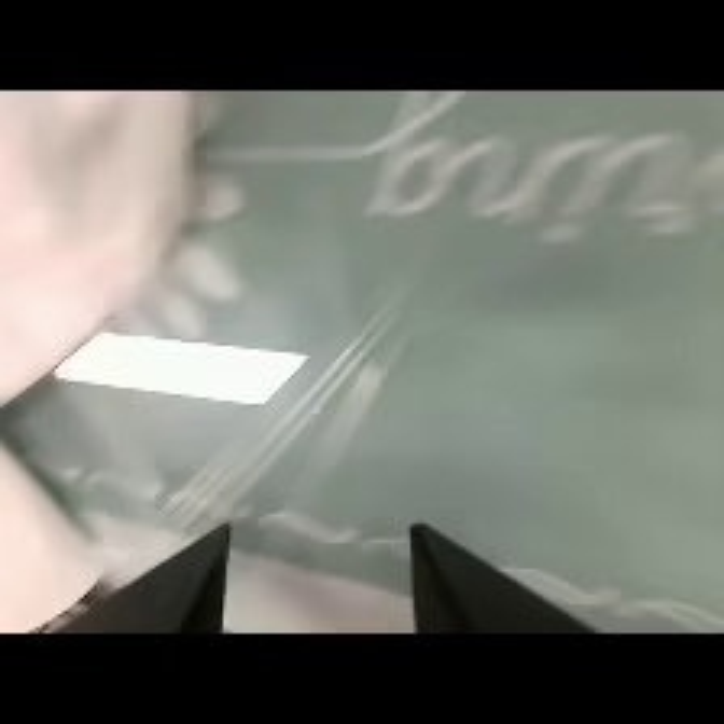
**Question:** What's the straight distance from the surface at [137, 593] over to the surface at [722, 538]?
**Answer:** 14 centimetres

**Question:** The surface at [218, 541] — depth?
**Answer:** 18 centimetres

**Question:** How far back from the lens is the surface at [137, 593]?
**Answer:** 15 centimetres

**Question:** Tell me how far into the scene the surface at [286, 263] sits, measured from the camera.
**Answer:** 19 centimetres

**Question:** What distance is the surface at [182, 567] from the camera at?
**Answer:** 16 centimetres

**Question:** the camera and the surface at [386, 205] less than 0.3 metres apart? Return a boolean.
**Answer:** true

